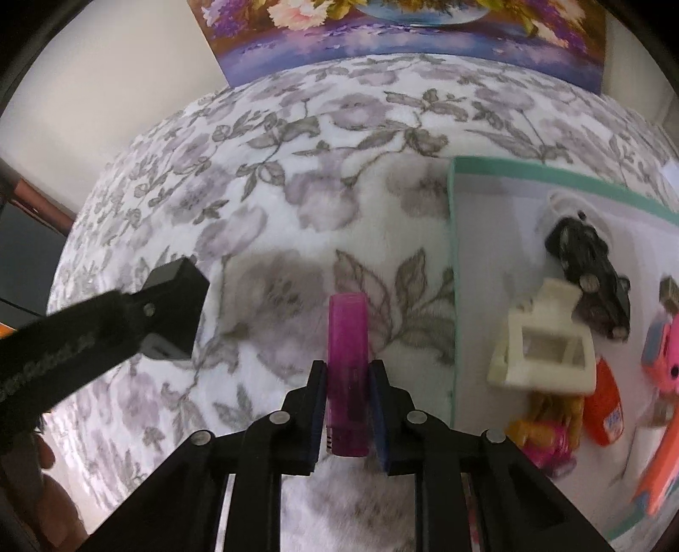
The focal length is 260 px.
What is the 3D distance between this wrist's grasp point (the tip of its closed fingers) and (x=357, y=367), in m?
0.012

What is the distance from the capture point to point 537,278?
11.7 cm

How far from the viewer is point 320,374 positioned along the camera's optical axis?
0.358ft

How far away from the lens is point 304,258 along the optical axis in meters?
0.157

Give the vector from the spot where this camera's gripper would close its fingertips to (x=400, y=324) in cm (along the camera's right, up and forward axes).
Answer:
(2.8, 2.4, 0.3)

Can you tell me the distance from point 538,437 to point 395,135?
0.689 feet

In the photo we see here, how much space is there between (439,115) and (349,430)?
0.237 metres

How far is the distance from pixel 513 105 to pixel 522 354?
240 mm

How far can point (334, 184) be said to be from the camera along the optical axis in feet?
0.552

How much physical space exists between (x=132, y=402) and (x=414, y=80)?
41.2cm

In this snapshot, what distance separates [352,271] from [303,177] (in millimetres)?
88

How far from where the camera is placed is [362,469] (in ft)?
0.375

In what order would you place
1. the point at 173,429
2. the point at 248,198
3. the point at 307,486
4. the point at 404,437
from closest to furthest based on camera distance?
1. the point at 404,437
2. the point at 307,486
3. the point at 173,429
4. the point at 248,198

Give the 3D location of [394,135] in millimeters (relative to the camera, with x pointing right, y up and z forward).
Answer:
(39, 126, 170)

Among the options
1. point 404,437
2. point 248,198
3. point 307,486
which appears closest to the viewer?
point 404,437

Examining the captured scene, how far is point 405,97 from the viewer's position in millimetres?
185

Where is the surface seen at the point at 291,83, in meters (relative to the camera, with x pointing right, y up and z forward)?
(-0.067, 0.271, 0.241)

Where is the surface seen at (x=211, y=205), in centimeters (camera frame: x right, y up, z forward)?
(-11.5, 8.2, 19.7)

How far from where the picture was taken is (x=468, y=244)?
0.434 ft

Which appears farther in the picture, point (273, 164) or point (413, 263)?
point (273, 164)

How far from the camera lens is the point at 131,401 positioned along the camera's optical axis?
0.161m

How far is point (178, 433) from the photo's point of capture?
5.61 inches

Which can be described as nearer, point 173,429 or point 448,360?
point 448,360

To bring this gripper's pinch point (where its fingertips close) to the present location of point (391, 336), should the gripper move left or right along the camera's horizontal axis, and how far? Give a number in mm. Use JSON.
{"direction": "right", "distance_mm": 23}

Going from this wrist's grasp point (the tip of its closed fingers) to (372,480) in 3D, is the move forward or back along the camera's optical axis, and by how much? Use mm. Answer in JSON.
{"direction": "back", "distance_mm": 18}

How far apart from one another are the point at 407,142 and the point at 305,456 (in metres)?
0.199

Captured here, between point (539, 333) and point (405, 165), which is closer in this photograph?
point (539, 333)
